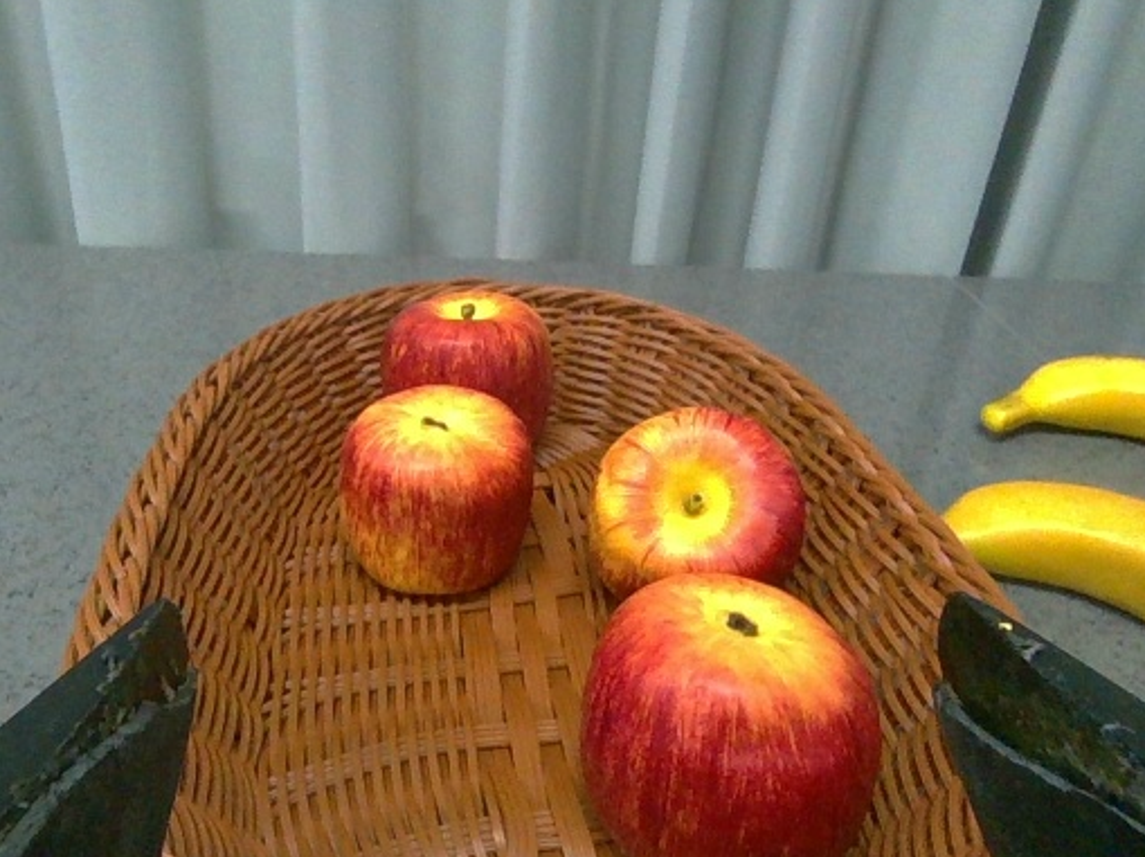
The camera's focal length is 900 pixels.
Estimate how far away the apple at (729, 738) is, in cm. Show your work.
Actual span ≈ 6.6 cm
Endpoints: (581, 738), (880, 738)
Span in pixels = 880 − 581 = 299 px
Depth = focal length × actual span ÷ span in pixels = 900 × 6.6 ÷ 299 = 19.9 cm
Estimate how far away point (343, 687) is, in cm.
27.5
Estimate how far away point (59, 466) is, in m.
0.40
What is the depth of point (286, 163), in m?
0.66
